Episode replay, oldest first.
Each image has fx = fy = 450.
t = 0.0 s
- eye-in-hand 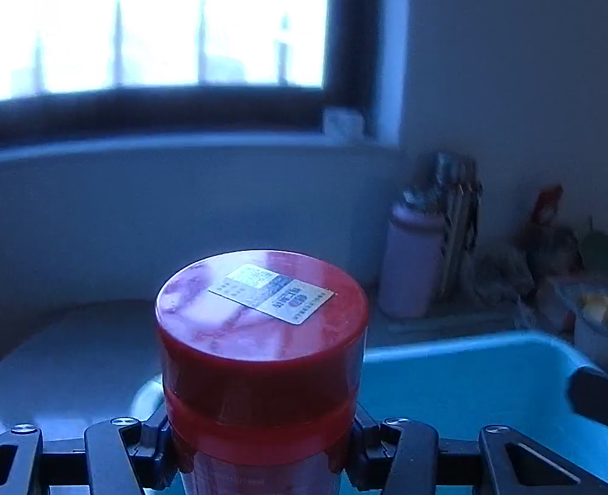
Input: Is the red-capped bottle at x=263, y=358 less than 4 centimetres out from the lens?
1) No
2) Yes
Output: 1) No
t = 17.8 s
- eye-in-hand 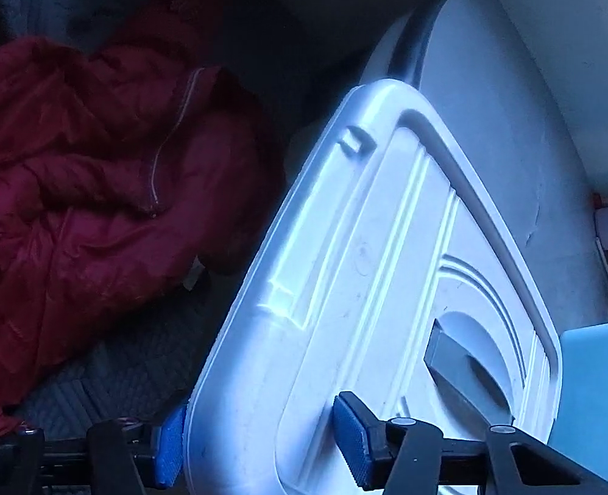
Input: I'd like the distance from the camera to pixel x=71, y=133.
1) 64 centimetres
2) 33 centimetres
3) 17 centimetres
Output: 2) 33 centimetres
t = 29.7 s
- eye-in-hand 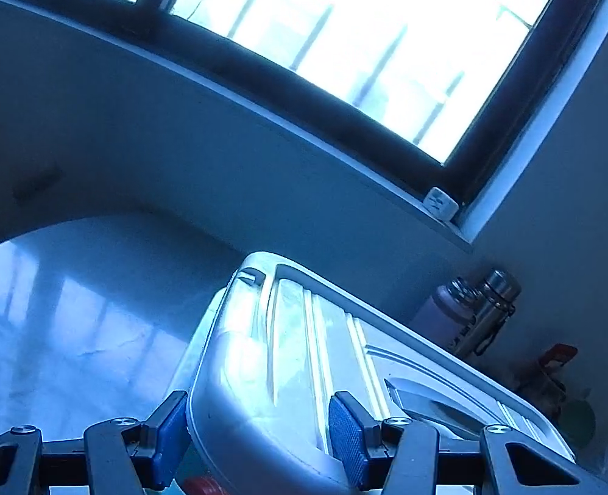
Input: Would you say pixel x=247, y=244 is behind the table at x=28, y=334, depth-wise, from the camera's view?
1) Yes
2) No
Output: 1) Yes
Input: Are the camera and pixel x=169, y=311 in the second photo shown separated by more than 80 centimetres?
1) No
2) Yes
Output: 1) No
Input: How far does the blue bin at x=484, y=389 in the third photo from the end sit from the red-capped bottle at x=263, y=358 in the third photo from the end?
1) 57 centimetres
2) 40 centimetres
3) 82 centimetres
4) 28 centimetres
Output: 4) 28 centimetres
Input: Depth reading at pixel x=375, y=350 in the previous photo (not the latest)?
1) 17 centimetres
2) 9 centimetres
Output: 1) 17 centimetres
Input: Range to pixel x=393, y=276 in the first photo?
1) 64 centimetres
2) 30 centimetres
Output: 1) 64 centimetres
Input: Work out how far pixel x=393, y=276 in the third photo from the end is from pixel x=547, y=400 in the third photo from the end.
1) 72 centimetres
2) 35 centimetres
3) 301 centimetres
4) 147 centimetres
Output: 2) 35 centimetres
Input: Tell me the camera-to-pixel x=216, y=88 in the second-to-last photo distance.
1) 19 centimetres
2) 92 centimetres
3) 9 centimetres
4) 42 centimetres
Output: 4) 42 centimetres
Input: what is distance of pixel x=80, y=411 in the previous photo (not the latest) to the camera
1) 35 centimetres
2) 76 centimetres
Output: 1) 35 centimetres
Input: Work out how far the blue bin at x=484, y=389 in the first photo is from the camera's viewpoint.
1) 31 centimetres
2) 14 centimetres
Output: 1) 31 centimetres
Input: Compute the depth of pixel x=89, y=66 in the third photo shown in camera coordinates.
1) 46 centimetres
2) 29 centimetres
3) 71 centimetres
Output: 3) 71 centimetres
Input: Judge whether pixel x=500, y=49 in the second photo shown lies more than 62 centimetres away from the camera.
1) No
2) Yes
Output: 1) No
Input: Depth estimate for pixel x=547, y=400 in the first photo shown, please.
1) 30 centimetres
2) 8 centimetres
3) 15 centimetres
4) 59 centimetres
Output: 1) 30 centimetres
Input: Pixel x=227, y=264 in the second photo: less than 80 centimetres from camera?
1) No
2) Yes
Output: 2) Yes
